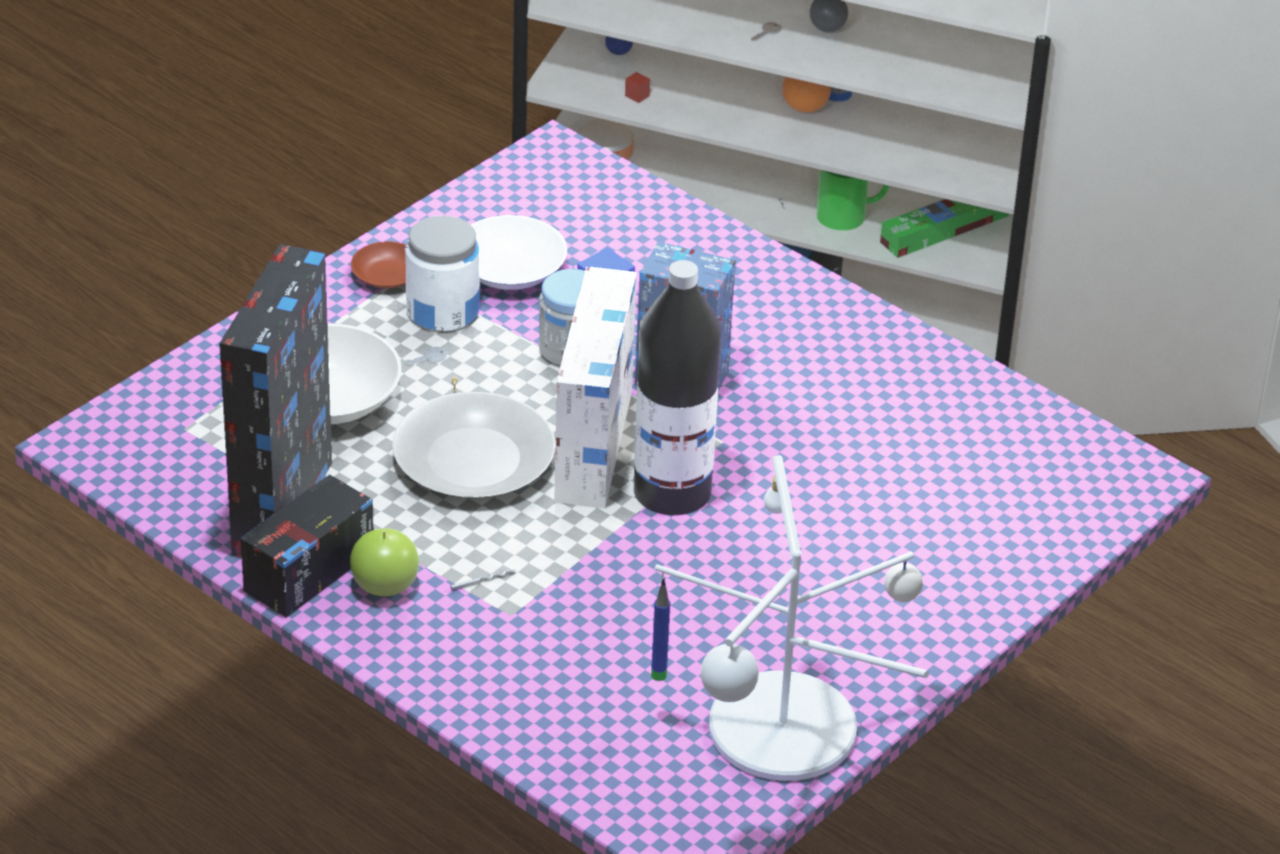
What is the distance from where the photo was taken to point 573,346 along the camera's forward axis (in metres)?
3.78

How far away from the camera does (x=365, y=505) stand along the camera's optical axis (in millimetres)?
3716

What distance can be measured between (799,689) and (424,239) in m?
0.77

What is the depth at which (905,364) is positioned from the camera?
159.65 inches

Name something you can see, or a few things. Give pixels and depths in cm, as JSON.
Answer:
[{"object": "bottle", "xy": [677, 397], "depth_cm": 372.6}, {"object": "ball", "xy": [903, 583], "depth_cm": 351.3}]

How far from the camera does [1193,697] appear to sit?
4.83m

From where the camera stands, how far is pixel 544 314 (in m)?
3.99

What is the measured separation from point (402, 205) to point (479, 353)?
164.4cm

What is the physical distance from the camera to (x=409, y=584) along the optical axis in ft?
12.14

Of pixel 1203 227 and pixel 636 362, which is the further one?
pixel 1203 227

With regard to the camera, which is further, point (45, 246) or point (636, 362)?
point (45, 246)

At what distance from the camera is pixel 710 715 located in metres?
3.58

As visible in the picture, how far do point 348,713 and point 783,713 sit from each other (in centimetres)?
131.0

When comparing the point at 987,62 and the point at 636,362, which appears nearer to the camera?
the point at 636,362

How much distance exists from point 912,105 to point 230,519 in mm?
1741

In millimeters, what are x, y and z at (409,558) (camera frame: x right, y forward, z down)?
(-246, 3687, 140)

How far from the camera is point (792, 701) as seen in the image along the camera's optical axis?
359.6cm

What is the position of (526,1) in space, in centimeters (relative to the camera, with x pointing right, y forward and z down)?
(-16.5, 500.7, -61.7)
